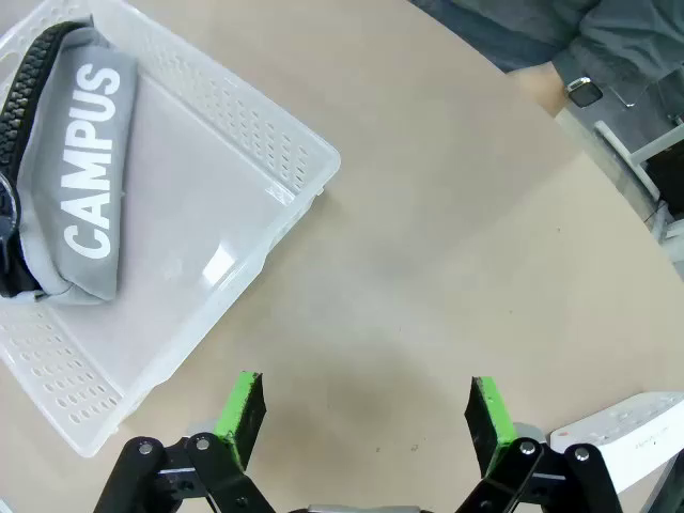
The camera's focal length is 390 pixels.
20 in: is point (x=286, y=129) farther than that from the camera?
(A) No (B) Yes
A
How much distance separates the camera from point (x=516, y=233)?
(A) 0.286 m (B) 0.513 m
A
